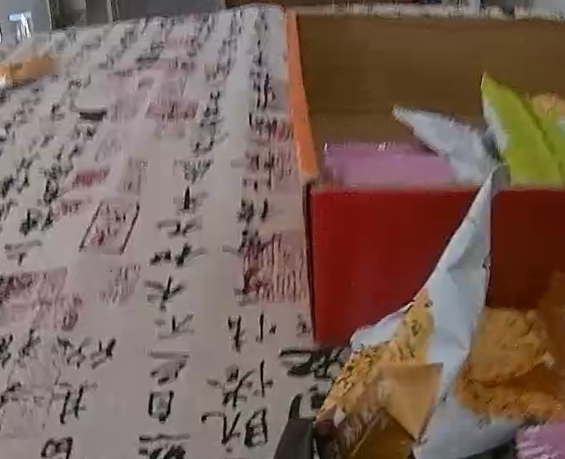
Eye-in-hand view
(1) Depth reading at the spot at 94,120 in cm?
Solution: Somewhere near 44.6 centimeters.
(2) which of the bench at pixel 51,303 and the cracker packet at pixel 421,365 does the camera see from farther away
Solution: That's the bench.
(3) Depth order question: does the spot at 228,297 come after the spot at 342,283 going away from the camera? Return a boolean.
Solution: True
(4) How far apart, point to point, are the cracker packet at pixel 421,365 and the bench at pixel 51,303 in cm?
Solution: About 21.8 centimeters.
